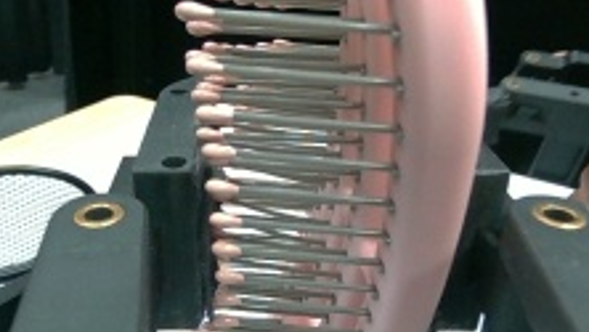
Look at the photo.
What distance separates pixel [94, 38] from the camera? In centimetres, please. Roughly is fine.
148 centimetres
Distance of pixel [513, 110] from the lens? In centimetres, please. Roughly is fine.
25 centimetres
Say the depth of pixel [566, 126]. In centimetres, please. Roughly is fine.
25 centimetres
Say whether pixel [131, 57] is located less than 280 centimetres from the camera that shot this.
yes
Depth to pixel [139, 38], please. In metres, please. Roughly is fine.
1.45 metres
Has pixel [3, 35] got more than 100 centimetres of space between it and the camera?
yes
